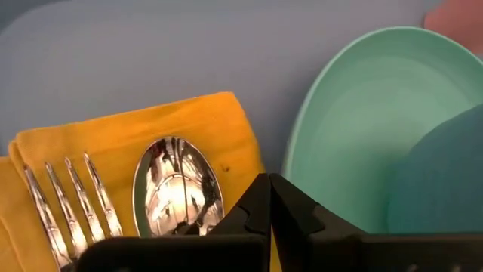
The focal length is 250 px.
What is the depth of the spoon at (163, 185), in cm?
11.2
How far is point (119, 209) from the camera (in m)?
0.102
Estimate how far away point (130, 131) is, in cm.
11.1
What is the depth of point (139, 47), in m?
0.138
